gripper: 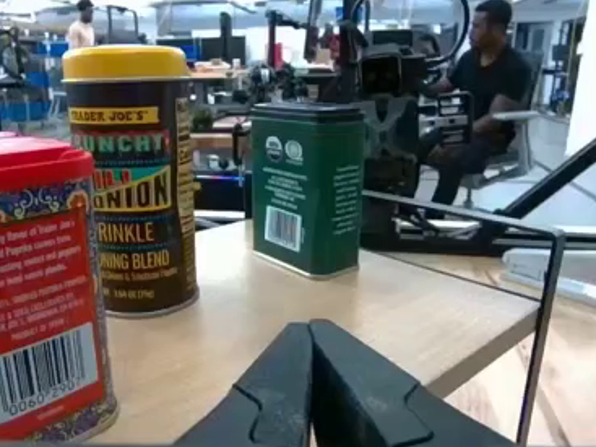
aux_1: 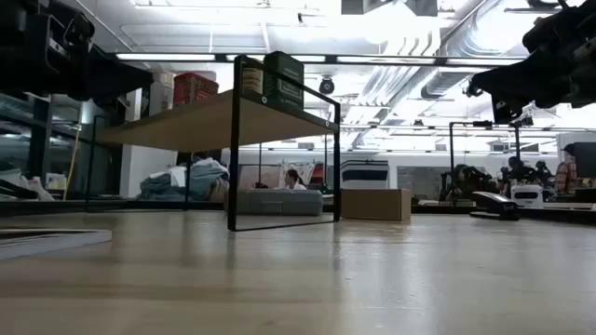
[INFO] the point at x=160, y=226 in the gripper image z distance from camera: 8.4 inches.
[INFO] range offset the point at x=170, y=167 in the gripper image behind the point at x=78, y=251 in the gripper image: 2.9 inches.
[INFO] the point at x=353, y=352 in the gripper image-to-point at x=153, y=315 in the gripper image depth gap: 5.1 inches.
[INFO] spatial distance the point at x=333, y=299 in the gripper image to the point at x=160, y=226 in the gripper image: 3.3 inches.
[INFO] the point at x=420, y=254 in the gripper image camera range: 29.6 inches.
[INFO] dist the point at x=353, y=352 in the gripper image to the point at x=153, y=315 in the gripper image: 5.9 inches.
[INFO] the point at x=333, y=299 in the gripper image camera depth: 9.3 inches.
